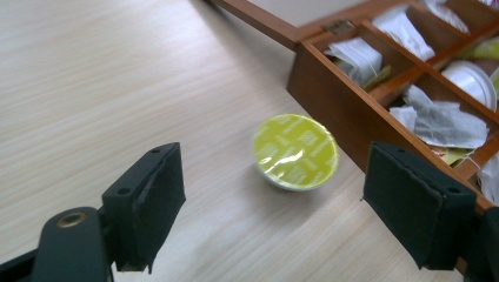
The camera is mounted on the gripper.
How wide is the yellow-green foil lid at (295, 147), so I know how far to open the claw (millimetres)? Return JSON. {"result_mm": 51}
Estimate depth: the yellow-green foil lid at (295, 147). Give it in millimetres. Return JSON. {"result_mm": 160}
